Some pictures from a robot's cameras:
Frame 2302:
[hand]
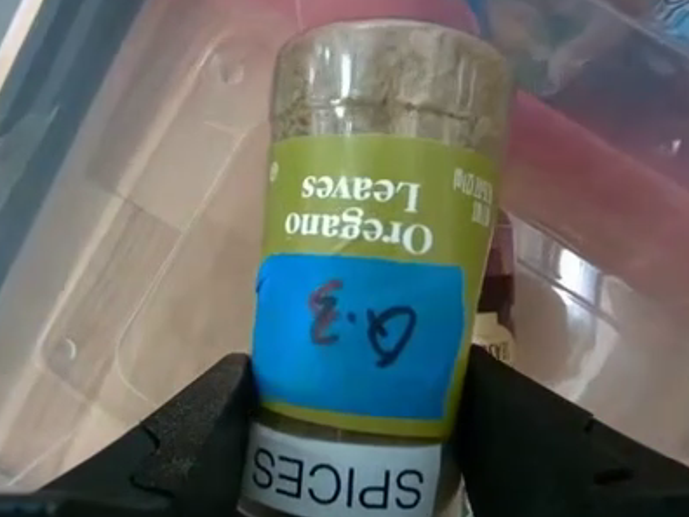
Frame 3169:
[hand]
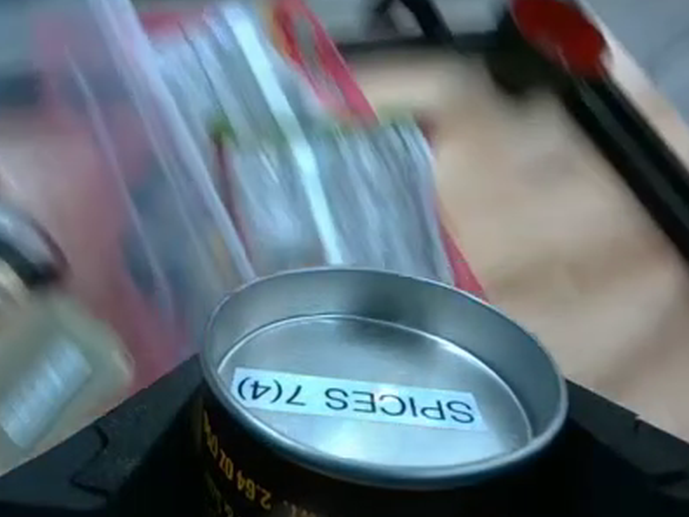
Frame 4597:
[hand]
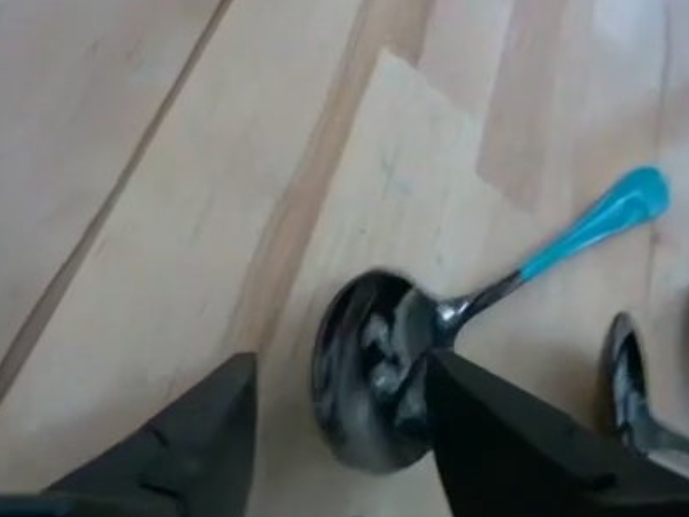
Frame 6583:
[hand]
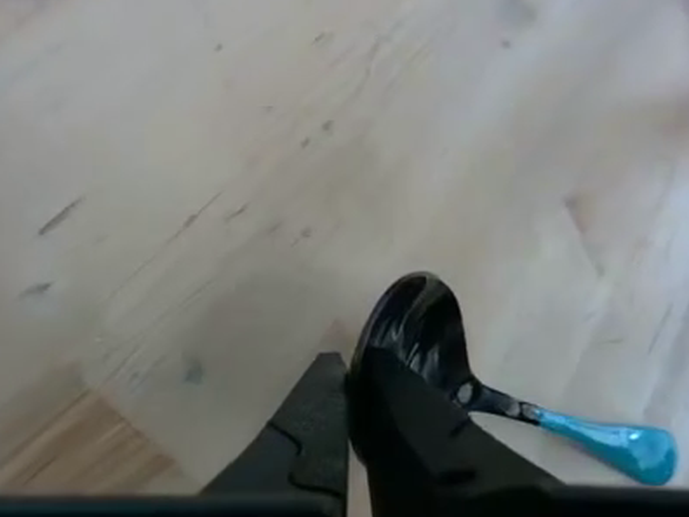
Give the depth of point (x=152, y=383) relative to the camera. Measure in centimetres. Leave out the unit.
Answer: 10.6
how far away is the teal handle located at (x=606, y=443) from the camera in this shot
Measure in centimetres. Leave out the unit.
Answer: 19.6
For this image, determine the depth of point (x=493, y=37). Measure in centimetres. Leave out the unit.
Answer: 17.7
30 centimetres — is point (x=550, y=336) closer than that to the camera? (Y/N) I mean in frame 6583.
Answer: Y
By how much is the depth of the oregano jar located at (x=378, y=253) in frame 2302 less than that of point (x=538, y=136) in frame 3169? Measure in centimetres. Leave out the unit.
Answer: 46.7
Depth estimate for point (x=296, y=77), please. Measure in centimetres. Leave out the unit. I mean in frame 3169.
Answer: 28.7
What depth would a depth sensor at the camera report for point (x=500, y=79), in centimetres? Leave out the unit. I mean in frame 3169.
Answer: 56.1
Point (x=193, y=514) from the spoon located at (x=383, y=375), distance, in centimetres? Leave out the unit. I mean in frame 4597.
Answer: 5.7
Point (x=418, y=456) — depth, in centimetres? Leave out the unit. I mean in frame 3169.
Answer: 7.2
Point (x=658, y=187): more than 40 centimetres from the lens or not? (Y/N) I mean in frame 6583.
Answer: N
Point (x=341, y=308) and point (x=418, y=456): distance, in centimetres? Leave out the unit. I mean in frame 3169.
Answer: 3.4
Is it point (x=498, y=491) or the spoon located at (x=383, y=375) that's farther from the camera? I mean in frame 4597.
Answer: spoon located at (x=383, y=375)
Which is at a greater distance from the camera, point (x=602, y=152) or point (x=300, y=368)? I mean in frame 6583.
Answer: point (x=602, y=152)
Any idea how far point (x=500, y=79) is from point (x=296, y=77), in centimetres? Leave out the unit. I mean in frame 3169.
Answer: 33.4
